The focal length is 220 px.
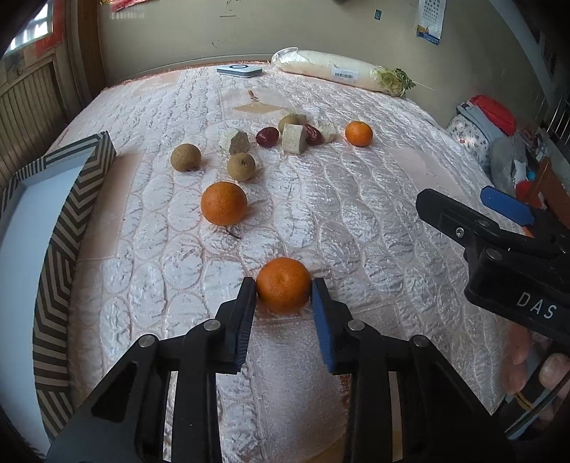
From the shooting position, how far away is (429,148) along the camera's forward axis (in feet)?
0.91

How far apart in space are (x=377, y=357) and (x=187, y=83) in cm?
49.7

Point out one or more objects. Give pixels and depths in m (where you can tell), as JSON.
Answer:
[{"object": "chevron-patterned box", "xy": [61, 249]}, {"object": "quilted bedspread", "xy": [374, 221], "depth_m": 0.174}]

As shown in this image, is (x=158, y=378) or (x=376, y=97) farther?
(x=376, y=97)

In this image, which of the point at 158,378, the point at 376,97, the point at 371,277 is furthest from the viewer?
the point at 376,97

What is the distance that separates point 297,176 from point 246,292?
0.12 metres

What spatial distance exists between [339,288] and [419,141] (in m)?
0.30

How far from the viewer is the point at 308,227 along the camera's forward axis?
163 mm

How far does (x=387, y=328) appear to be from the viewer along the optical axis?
124 millimetres

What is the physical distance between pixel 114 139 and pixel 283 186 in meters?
0.25

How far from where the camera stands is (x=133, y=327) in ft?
0.35

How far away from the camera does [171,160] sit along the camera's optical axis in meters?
0.17

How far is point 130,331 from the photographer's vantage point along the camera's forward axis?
10.4 cm

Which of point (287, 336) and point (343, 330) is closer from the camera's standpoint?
point (343, 330)

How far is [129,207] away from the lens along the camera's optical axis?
156 millimetres

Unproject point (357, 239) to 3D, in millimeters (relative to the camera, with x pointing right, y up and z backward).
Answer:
(58, -5, -162)

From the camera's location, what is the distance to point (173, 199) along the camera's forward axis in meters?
0.17

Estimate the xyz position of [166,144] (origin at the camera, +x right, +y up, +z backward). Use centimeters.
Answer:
(-13.1, 10.0, -20.9)
